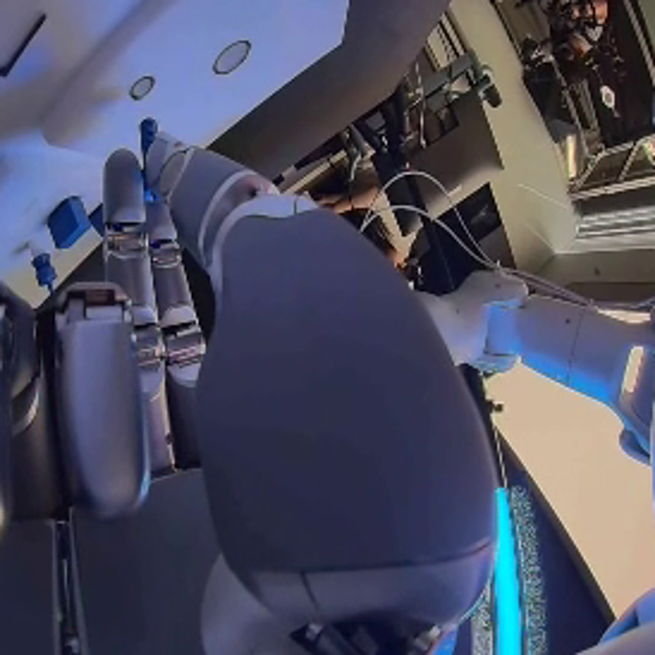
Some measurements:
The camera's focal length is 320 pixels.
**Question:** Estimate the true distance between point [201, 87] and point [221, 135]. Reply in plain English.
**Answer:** Around 9.0 centimeters, point to point.

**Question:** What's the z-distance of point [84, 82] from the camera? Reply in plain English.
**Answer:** Roughly 7.6 centimeters.

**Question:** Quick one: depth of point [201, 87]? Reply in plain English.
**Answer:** Maybe 13.6 centimeters.

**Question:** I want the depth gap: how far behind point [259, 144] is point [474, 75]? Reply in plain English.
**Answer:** It's 89.3 centimeters deeper.

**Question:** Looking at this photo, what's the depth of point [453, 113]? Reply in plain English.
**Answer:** Looks like 133.2 centimeters.

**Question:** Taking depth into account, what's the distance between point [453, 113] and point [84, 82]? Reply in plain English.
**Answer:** My estimate is 159.1 centimeters.

